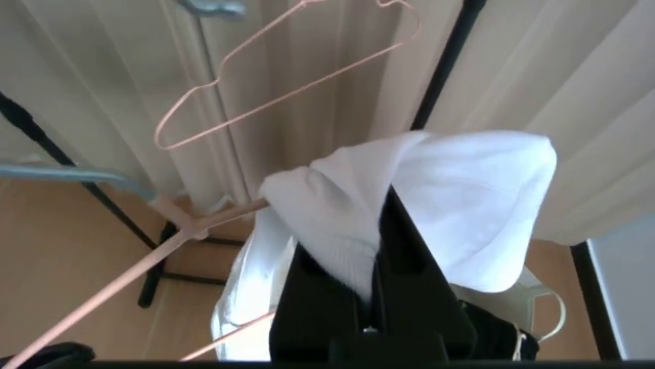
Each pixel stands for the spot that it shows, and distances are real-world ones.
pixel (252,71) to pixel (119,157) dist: 24.0 in
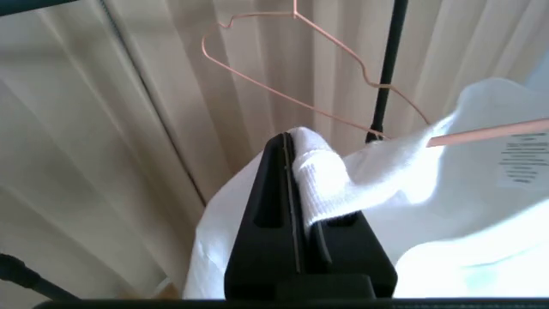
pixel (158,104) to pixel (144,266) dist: 27.3 in
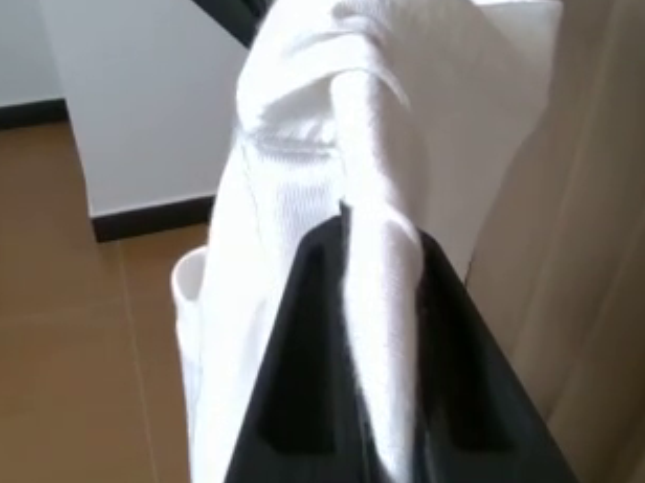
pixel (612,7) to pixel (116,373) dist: 48.5 in
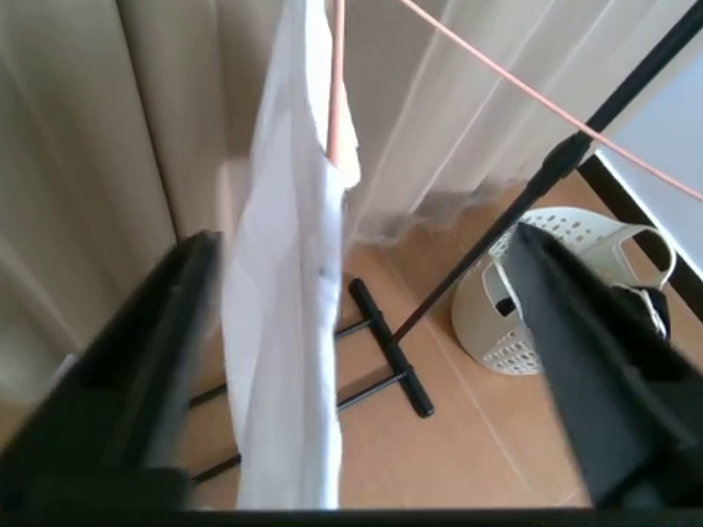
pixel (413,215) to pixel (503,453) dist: 26.9 in
